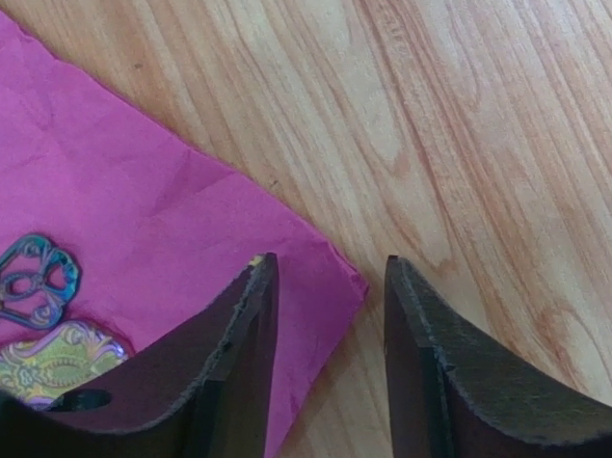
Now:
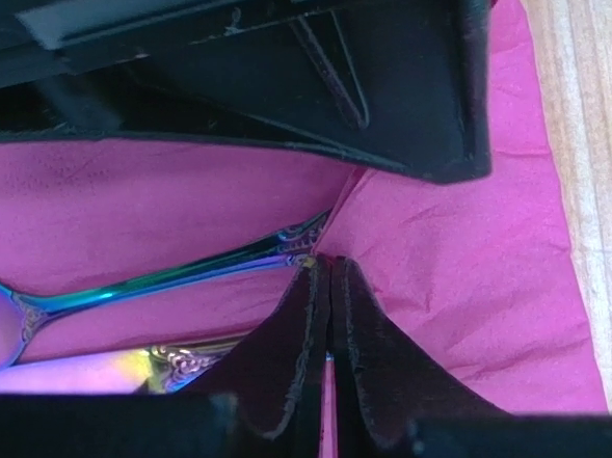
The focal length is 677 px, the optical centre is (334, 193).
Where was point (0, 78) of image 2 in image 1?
moved
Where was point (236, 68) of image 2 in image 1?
out of view
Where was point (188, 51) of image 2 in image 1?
out of view
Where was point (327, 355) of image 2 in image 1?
on the gripper
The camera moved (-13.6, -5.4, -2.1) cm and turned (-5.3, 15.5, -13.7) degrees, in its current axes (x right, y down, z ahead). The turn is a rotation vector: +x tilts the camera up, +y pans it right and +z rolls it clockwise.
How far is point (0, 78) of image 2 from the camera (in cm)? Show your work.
Match in image 1: it moved, so can't triangulate
Depth by eye ≈ 8.3 cm
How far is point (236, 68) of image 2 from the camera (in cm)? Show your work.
Match in image 1: out of view, so can't triangulate
Depth by eye ≈ 10.7 cm
